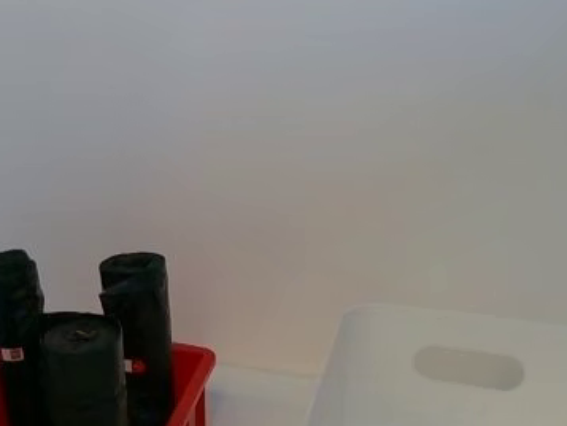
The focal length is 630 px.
In camera coordinates, the point at (381, 232) has a depth of 54.6 centimeters.
The camera sees the point at (559, 175) at a depth of 51.0 centimeters.
The distance between the lens and the point at (547, 229) is 52.3 centimeters.
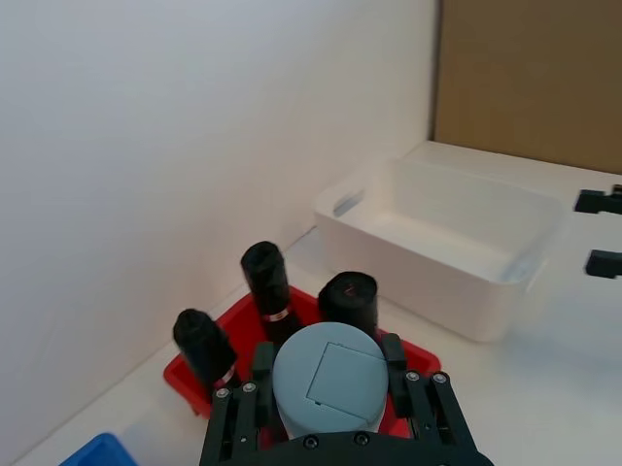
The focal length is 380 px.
In camera coordinates, the point at (533, 52) has a depth of 71.7 centimeters.
The camera sees the point at (122, 250) at a depth of 43.3 centimeters.
The distance between the lens and the point at (129, 84) is 38.8 centimeters.
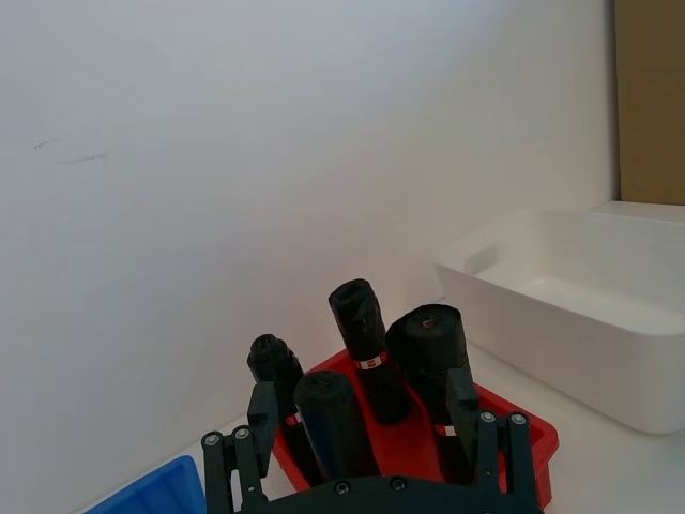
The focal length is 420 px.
In camera coordinates, the point at (60, 457) has a depth of 44.4 centimeters.
The camera sees the point at (199, 18) at a depth of 43.9 centimeters.
The distance between the lens and the point at (67, 404) is 43.8 centimeters.
